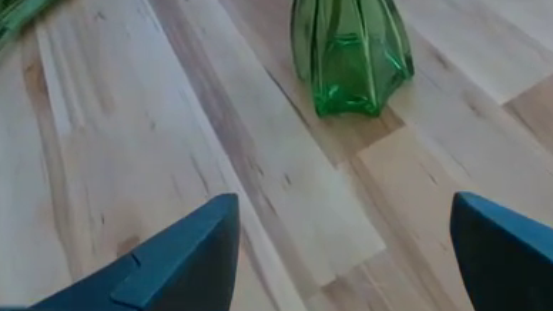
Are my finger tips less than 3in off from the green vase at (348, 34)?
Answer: No.
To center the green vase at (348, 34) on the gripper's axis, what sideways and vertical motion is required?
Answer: Right by 0.3in, up by 0.9in.
